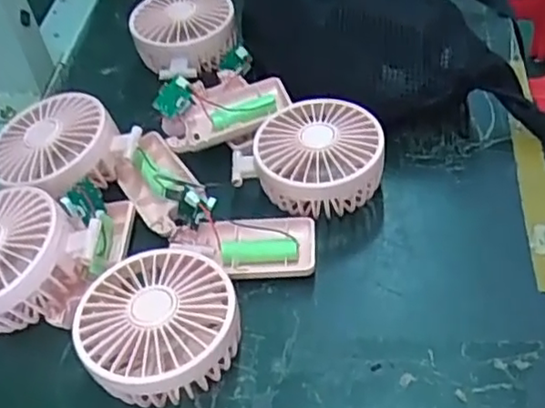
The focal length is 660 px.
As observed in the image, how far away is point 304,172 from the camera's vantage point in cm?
45.1

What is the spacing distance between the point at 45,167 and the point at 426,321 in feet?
0.879

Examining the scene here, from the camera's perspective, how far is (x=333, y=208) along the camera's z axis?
1.453 feet

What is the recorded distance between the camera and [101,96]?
0.595m

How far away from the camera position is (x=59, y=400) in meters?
0.376

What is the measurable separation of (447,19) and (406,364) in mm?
256

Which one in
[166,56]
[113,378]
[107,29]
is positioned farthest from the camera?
[107,29]

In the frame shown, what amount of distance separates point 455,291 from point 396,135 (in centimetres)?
14.4

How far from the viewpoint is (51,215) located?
1.308ft

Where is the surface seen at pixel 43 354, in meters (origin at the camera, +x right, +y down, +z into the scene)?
(-0.136, 0.090, 0.401)

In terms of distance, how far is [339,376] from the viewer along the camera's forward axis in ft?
1.196

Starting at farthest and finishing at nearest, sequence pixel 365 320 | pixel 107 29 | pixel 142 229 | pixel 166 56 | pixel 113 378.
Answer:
pixel 107 29
pixel 166 56
pixel 142 229
pixel 365 320
pixel 113 378

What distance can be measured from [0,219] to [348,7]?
10.70 inches

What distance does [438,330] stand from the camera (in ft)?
1.241

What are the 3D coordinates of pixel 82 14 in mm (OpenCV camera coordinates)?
(-184, -185, 674)

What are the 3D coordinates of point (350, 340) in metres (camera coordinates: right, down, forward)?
(0.046, 0.080, 0.379)

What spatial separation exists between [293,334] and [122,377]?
0.102 meters

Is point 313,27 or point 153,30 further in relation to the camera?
point 153,30

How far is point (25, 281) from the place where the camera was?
381mm

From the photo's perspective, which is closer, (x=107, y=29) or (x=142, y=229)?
(x=142, y=229)

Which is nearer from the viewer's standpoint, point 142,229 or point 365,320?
point 365,320

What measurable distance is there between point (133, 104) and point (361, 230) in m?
0.244

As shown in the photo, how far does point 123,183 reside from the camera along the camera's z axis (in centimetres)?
49.2
